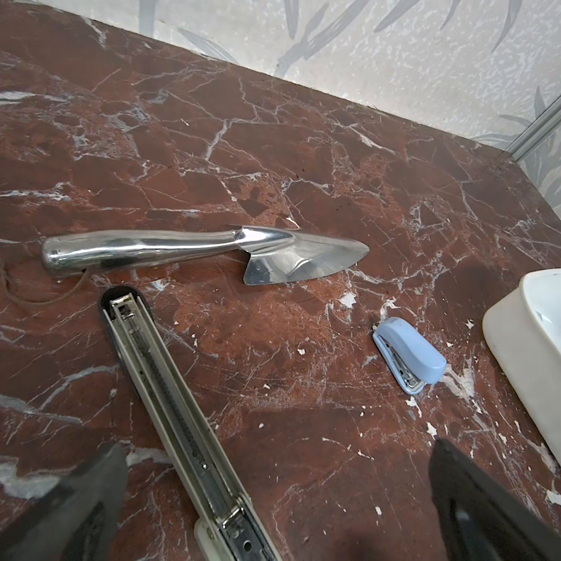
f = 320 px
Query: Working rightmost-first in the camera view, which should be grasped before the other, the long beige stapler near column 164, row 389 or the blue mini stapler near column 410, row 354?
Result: the blue mini stapler
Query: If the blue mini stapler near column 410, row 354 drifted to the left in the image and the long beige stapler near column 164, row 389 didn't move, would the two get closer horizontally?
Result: yes
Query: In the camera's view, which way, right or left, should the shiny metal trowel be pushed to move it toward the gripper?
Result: right
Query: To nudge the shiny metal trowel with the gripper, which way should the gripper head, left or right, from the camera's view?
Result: left
